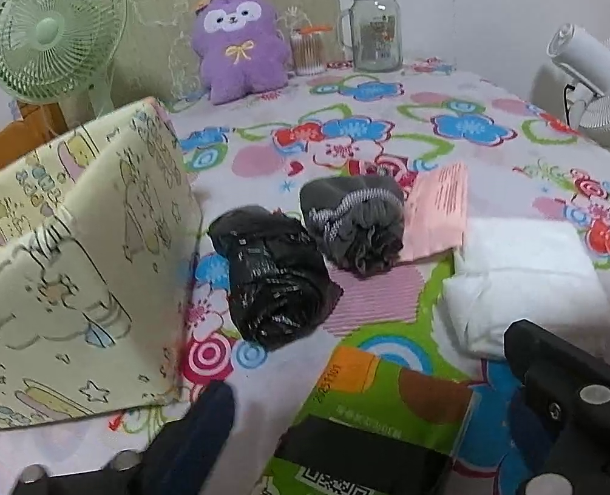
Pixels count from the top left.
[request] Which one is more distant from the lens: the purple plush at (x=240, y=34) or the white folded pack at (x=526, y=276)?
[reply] the purple plush
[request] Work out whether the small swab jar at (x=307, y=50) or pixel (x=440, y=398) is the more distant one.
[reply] the small swab jar at (x=307, y=50)
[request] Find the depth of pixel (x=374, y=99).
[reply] 0.424m
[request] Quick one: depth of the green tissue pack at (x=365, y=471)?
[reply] 0.095m
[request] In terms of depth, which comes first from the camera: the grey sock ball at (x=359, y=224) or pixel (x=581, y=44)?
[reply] the grey sock ball at (x=359, y=224)
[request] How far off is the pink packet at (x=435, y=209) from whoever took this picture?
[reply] 0.202m
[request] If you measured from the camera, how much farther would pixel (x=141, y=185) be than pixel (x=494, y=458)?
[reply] 0.057m
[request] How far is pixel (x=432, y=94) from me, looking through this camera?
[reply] 0.416m
